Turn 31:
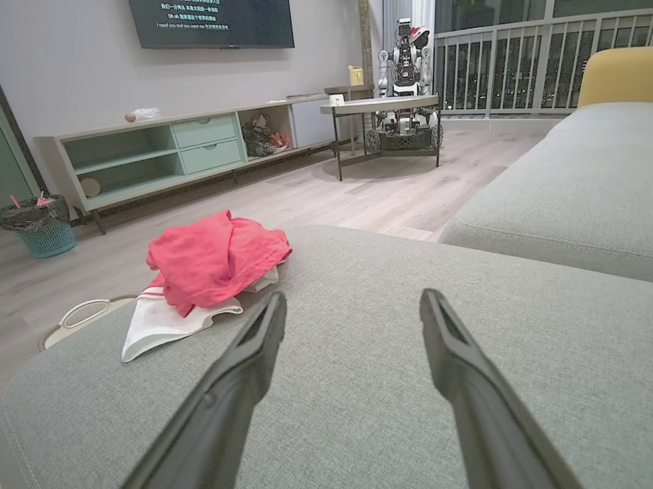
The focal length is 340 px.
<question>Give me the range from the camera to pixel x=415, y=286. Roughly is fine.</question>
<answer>From the lens, pixel x=415, y=286 is about 0.36 m away.</answer>
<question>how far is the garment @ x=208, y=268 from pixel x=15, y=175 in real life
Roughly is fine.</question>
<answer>The segment joining pixel x=15, y=175 and the garment @ x=208, y=268 has a length of 2.19 m.</answer>
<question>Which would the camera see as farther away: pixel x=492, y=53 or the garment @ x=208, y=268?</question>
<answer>As for pixel x=492, y=53 and the garment @ x=208, y=268, the farther away is pixel x=492, y=53.</answer>
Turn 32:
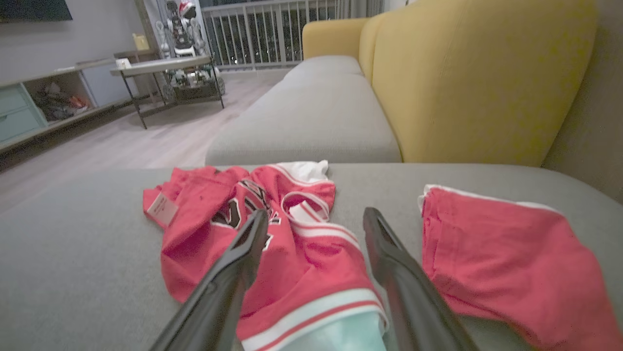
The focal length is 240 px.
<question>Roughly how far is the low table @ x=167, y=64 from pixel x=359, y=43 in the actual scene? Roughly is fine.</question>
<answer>As the crow flies, the low table @ x=167, y=64 to pixel x=359, y=43 is 1.60 m.</answer>
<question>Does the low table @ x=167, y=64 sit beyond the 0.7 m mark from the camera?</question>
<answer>yes</answer>
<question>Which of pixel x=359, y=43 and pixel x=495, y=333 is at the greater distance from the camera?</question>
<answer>Seen from the camera, of pixel x=359, y=43 and pixel x=495, y=333 the further one is pixel x=359, y=43.</answer>
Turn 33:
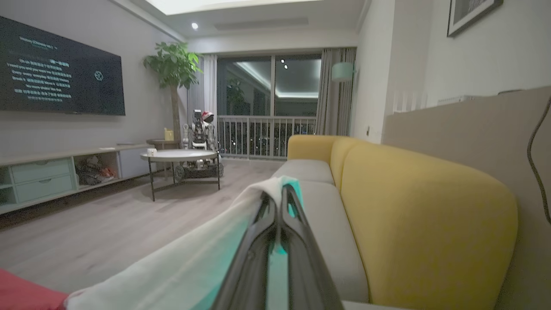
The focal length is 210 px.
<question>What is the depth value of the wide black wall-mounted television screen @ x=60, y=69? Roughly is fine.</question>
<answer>From the look of it, the wide black wall-mounted television screen @ x=60, y=69 is 1.77 m from the camera.</answer>
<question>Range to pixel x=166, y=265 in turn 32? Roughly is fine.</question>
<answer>The z-distance from the camera to pixel x=166, y=265 in turn 32 is 0.23 m.</answer>
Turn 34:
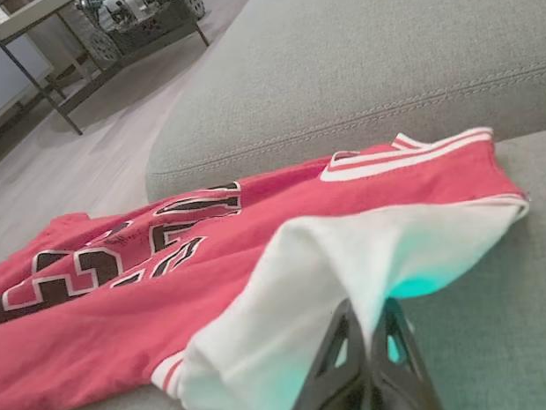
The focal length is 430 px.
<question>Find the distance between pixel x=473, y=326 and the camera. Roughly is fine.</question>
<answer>Pixel x=473, y=326 lies at roughly 0.15 m from the camera.</answer>
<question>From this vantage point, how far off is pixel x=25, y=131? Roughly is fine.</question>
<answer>From the look of it, pixel x=25, y=131 is 2.44 m from the camera.</answer>
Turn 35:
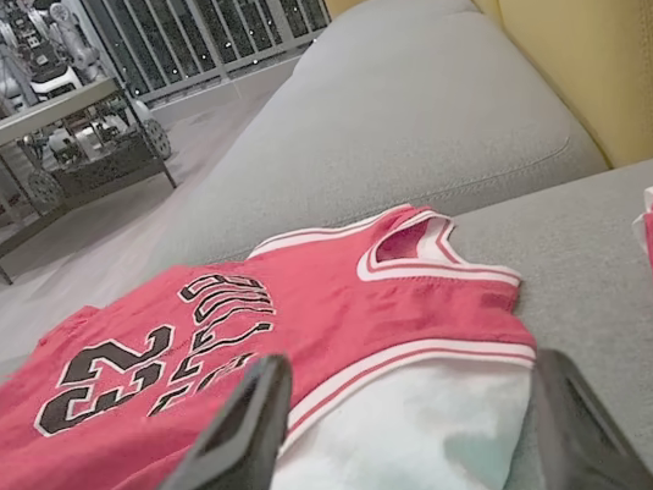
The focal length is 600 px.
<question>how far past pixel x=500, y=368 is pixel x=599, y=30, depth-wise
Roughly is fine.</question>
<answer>Behind pixel x=500, y=368, at a greater camera distance, sits pixel x=599, y=30, by 0.30 m.</answer>
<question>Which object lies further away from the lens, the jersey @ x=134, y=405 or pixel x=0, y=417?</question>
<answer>Of the jersey @ x=134, y=405 and pixel x=0, y=417, the more distant from the viewpoint is pixel x=0, y=417.</answer>
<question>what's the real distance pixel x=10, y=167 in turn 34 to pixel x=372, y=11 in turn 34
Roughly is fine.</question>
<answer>The distance from pixel x=10, y=167 in turn 34 to pixel x=372, y=11 in turn 34 is 2.00 m.</answer>
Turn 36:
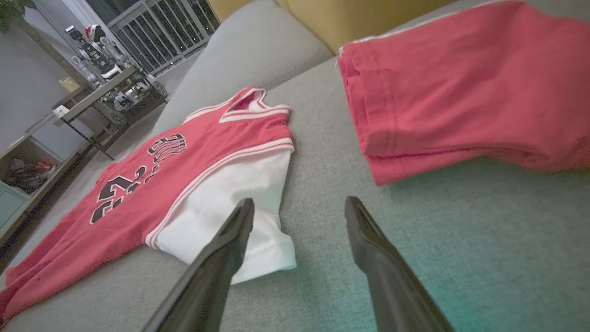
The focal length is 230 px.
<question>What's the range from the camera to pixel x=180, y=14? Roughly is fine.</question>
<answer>The distance between the camera and pixel x=180, y=14 comes out to 2.75 m.</answer>
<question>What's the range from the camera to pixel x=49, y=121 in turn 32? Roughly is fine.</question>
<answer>Pixel x=49, y=121 in turn 32 lies at roughly 1.72 m from the camera.</answer>
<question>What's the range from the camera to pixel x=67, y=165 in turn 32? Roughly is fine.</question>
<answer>The depth of pixel x=67, y=165 in turn 32 is 1.43 m.</answer>
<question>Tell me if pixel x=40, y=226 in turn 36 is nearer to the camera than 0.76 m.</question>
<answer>no</answer>
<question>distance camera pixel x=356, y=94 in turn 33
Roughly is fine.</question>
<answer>From the look of it, pixel x=356, y=94 in turn 33 is 2.74 m from the camera.</answer>
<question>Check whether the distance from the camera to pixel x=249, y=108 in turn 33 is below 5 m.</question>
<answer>yes</answer>
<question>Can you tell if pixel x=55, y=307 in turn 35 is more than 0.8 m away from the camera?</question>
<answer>yes</answer>
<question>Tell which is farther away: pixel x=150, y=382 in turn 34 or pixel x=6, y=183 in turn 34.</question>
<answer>Between pixel x=150, y=382 in turn 34 and pixel x=6, y=183 in turn 34, the greater distance from the camera belongs to pixel x=6, y=183 in turn 34.</answer>
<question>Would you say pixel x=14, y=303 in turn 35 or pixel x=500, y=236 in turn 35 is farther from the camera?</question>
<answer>For pixel x=14, y=303 in turn 35 versus pixel x=500, y=236 in turn 35, the deeper object is pixel x=14, y=303 in turn 35.</answer>
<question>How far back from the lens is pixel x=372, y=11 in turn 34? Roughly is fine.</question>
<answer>Pixel x=372, y=11 in turn 34 sits 0.50 m from the camera.</answer>
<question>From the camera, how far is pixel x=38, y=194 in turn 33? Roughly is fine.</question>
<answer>From where the picture was taken, pixel x=38, y=194 in turn 33 is about 1.57 m away.</answer>
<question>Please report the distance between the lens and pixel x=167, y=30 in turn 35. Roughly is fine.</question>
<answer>The depth of pixel x=167, y=30 in turn 35 is 3.52 m.</answer>
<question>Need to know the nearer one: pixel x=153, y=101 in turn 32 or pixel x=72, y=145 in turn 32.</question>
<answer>The nearer to the camera, of pixel x=153, y=101 in turn 32 and pixel x=72, y=145 in turn 32, is pixel x=72, y=145 in turn 32.</answer>
